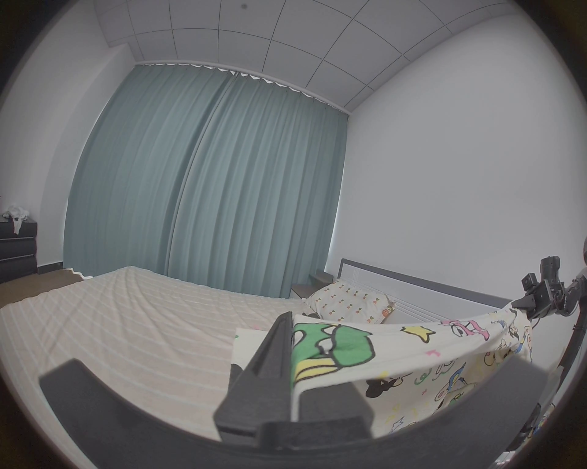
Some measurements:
Q: how about pixel [408, 122], is it farther than 0.4 m from the camera
A: yes
Q: how about pixel [223, 328], is it farther than 1.6 m from the camera
A: no
Q: how about pixel [306, 239], is it farther than 0.8 m from the camera
A: yes
